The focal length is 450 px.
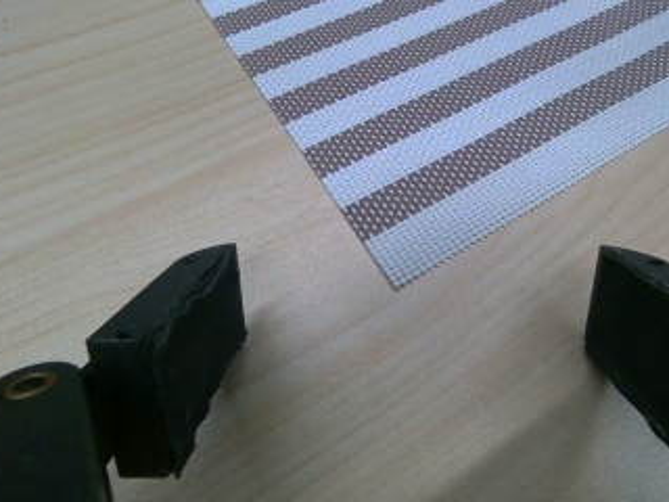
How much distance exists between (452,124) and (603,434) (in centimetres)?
8.8

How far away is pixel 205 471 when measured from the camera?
92 mm

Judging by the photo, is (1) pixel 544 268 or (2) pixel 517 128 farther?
(2) pixel 517 128

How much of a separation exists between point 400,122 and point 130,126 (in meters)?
0.079

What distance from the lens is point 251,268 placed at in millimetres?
113

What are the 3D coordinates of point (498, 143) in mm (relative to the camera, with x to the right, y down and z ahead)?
(47, -31, 125)

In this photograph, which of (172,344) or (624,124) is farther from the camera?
(624,124)

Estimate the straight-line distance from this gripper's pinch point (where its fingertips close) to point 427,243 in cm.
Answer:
0.9

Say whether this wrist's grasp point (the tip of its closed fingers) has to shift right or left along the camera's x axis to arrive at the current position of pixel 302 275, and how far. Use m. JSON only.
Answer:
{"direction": "left", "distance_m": 0.029}

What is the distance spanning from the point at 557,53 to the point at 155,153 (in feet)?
0.420

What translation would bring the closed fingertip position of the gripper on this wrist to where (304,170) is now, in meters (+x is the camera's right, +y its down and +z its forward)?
(-0.029, -0.028, 0.014)

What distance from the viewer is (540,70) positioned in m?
0.137

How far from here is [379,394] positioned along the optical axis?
0.096m

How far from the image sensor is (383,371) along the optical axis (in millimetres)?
99

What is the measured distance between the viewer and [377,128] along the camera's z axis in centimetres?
13.0

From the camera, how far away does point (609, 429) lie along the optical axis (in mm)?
89

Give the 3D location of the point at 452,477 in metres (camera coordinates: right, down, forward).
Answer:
(0.024, 0.045, 0.088)

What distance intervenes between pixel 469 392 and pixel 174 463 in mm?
59

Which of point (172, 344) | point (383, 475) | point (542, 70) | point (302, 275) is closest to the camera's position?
point (172, 344)

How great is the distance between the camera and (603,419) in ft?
0.296

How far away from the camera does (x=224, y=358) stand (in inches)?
3.33

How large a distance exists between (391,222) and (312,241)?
0.021 metres

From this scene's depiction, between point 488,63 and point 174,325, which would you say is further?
point 488,63

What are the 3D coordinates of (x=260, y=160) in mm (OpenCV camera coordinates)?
(-20, -25, 128)

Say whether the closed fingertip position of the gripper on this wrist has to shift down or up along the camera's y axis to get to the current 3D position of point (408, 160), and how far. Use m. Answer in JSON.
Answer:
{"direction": "up", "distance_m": 0.032}

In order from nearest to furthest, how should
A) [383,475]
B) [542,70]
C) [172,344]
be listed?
[172,344] → [383,475] → [542,70]

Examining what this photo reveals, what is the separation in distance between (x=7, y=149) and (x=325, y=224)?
0.095 meters
